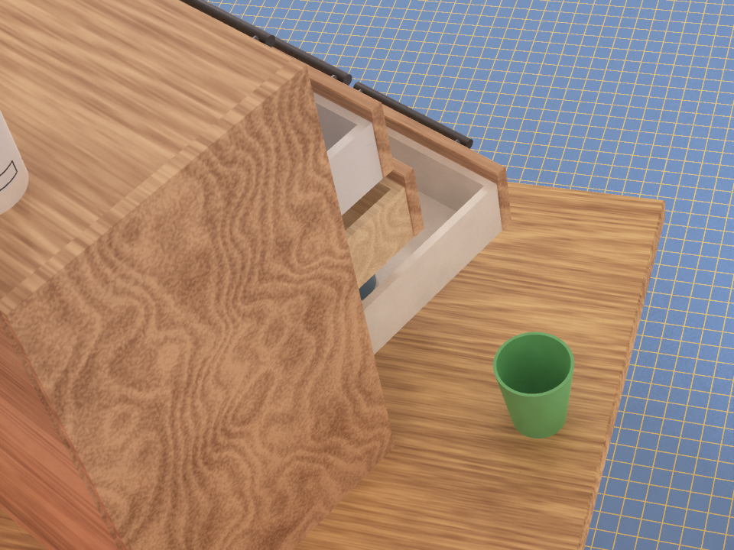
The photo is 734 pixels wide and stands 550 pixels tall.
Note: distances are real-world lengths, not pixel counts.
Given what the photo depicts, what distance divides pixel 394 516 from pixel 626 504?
34.73 inches

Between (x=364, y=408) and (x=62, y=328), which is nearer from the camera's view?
(x=62, y=328)

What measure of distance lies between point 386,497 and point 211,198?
0.43 metres

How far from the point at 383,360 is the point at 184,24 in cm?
47.4

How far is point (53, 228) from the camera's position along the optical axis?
3.215 feet

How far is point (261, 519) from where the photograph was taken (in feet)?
4.19

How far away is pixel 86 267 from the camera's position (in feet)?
3.19

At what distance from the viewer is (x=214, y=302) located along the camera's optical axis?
3.577ft

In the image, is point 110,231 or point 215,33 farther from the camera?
point 215,33

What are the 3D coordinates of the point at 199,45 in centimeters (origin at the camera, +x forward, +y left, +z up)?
(107.9, 11.9, 16.3)

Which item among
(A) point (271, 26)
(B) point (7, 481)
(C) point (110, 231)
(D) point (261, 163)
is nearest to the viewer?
(C) point (110, 231)

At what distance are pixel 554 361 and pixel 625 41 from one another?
60.32 inches

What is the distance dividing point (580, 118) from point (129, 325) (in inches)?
68.96

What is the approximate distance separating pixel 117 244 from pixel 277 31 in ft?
6.61

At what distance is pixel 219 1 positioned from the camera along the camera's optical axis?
3034 mm

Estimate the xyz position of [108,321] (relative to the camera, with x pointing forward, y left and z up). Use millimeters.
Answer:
(1012, 172, -31)

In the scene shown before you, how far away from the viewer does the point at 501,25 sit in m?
2.86

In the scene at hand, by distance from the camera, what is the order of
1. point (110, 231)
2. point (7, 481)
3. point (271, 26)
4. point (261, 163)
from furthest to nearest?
point (271, 26) → point (7, 481) → point (261, 163) → point (110, 231)

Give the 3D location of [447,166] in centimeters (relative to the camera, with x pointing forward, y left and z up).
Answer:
(138.8, -7.4, 9.9)

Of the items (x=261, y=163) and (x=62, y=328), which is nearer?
(x=62, y=328)

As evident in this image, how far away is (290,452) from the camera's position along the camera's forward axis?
126.2cm

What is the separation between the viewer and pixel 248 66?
105.6cm

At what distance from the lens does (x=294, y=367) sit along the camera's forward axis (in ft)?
3.97
